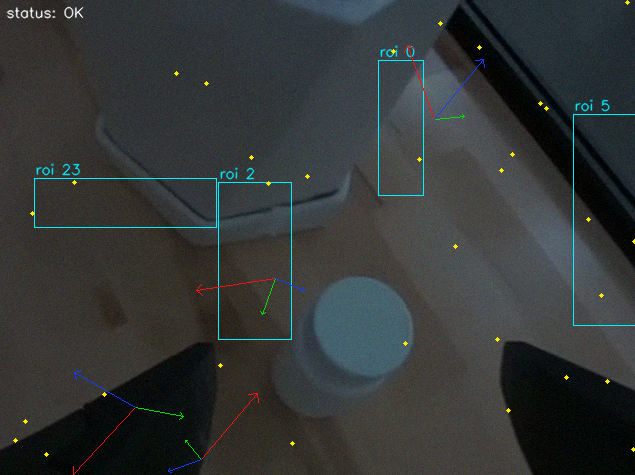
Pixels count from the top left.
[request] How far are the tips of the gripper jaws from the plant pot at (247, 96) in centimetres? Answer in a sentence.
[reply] Distance is 9.7 cm.
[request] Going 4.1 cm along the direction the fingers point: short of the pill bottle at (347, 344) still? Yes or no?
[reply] yes
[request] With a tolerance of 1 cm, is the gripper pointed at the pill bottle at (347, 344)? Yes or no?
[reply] no
